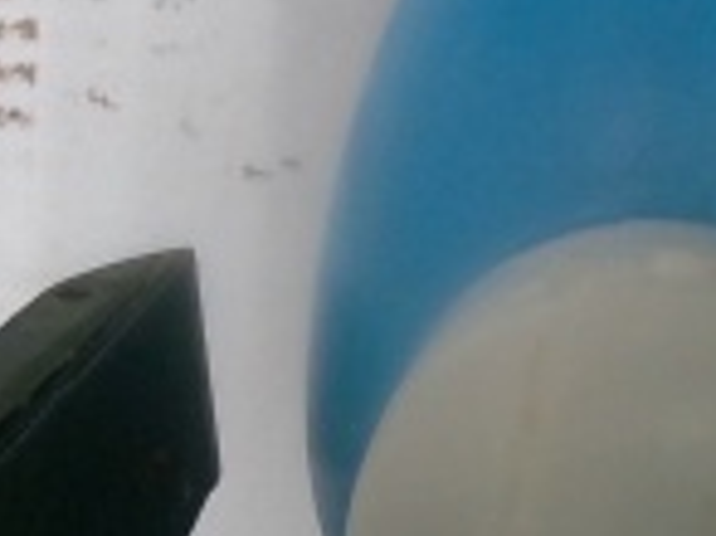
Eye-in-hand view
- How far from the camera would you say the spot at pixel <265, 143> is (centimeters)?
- 31.0 cm
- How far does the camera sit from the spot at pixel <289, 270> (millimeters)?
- 315 mm
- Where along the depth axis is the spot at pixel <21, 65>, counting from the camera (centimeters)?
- 31.8 cm
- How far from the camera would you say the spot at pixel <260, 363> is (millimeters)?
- 321 mm
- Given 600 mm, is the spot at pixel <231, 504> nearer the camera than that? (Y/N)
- Y
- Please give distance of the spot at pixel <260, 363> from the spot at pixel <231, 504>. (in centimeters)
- 4.5 cm
